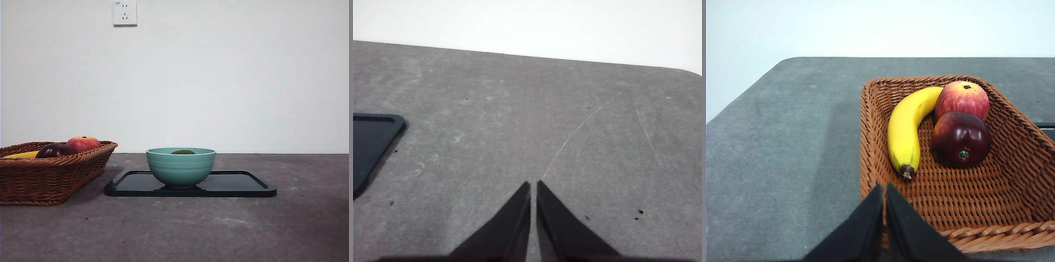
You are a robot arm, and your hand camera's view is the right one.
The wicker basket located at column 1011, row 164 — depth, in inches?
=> Close to 11.1 in.
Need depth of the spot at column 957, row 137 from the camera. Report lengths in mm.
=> Depth: 271 mm.
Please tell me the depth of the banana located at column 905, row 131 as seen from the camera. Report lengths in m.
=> Roughly 0.293 m from the viewpoint.
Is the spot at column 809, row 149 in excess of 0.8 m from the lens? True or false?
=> false
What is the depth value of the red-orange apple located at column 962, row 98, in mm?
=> Around 316 mm.
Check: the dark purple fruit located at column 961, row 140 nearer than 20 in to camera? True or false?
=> true
